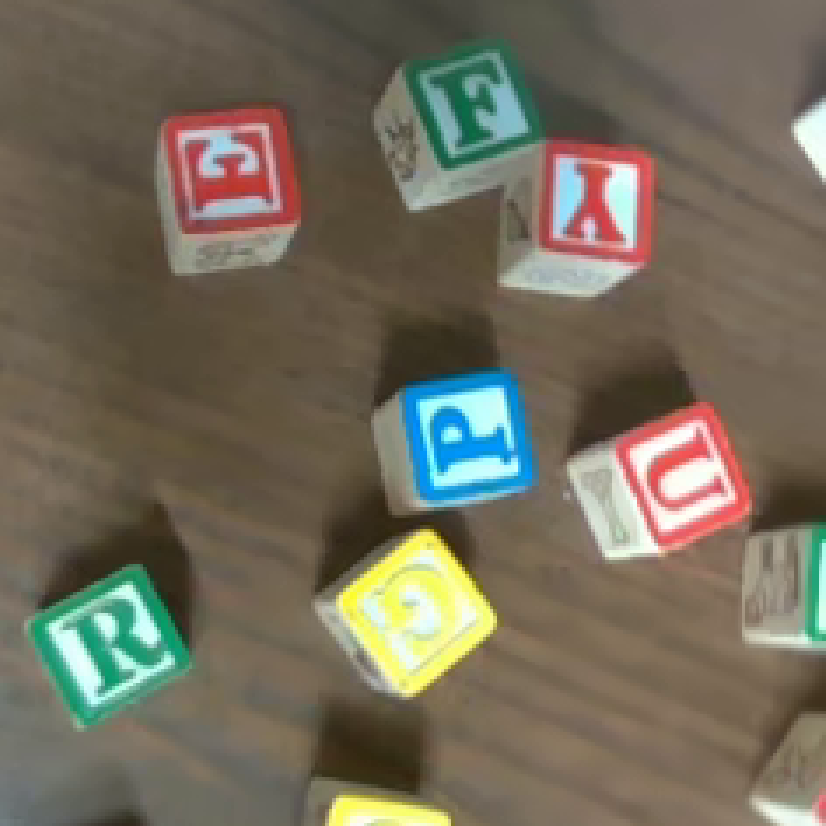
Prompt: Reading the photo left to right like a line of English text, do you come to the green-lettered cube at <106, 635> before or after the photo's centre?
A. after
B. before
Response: B

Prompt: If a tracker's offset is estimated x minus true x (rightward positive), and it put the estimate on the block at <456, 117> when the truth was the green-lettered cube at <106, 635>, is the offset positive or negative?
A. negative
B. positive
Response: B

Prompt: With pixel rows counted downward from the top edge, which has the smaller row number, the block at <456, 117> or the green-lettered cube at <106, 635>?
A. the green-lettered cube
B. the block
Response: B

